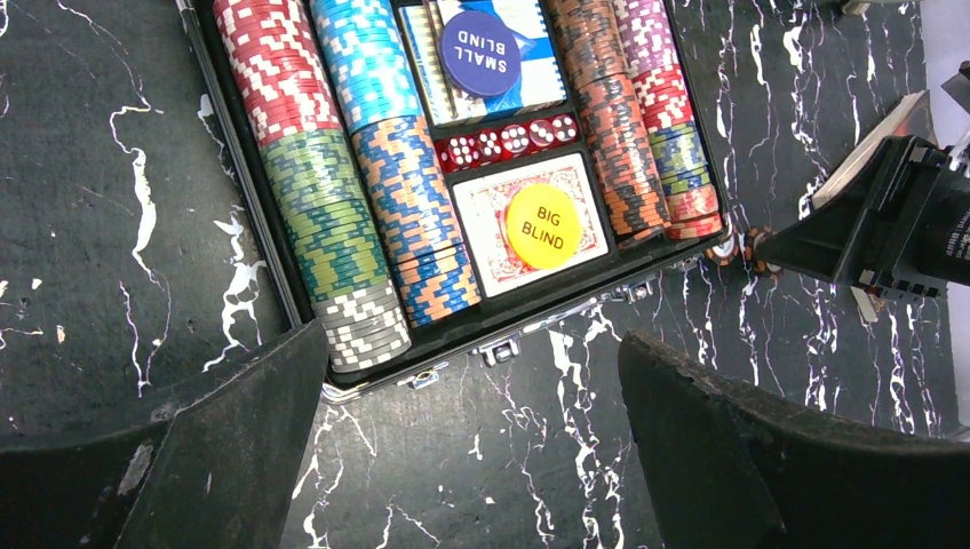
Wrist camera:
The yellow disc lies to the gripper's right.
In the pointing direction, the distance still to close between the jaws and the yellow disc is 4.7 inches.
